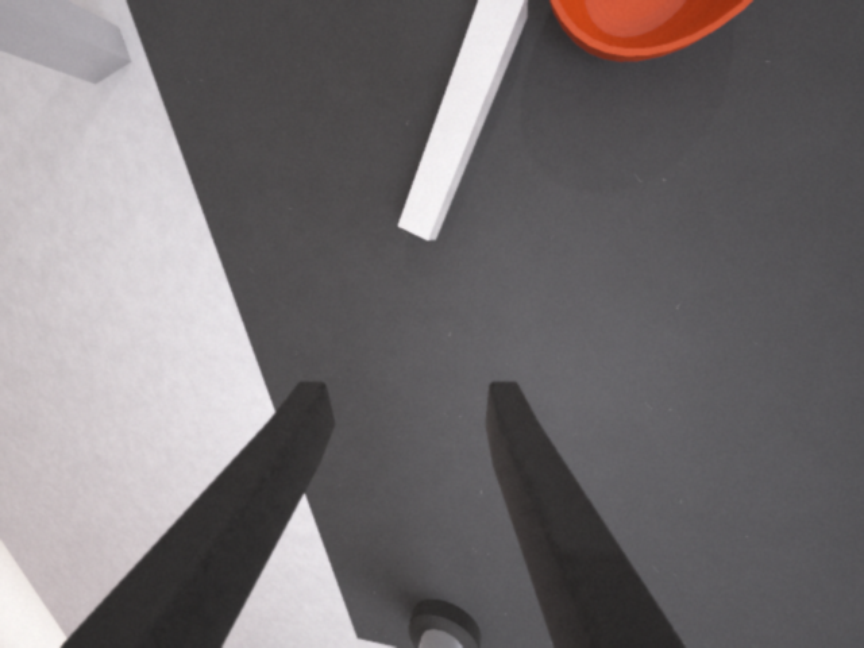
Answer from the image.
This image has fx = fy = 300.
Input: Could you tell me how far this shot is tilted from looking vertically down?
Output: About 23 degrees
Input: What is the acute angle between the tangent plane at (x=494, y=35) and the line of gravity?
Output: About 90 degrees
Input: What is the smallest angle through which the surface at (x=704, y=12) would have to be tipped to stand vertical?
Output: About 37 degrees
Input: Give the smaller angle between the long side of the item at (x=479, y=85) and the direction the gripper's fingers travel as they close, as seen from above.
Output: About 66 degrees
